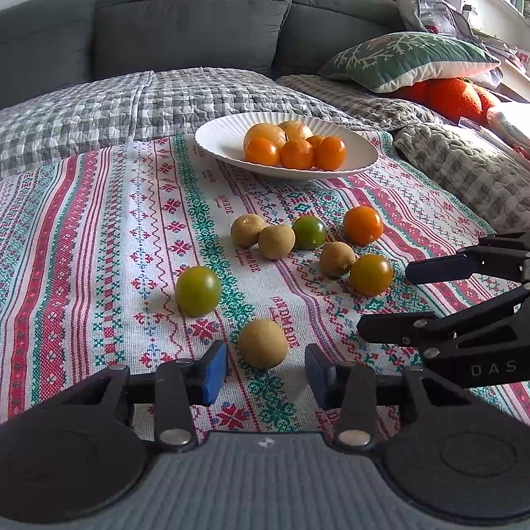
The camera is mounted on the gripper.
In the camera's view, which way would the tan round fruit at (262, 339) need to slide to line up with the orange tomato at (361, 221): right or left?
Right

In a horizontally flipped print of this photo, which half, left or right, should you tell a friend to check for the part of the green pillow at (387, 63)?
Left

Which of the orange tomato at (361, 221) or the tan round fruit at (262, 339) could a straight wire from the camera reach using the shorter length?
The tan round fruit

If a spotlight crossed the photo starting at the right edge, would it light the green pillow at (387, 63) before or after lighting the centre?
Before

